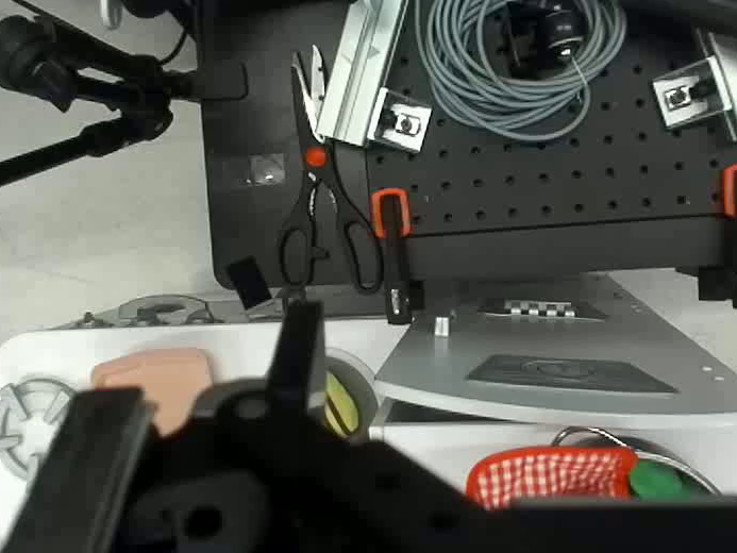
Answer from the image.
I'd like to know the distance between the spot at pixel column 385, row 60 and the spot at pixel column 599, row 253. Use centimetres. About 22.9 cm
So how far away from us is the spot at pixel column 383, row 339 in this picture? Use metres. About 0.932 m
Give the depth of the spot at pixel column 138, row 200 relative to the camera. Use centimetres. About 145.1 cm
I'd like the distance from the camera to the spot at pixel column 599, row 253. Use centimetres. About 61.8 cm
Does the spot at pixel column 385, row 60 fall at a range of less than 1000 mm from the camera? Yes
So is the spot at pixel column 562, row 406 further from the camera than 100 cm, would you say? No
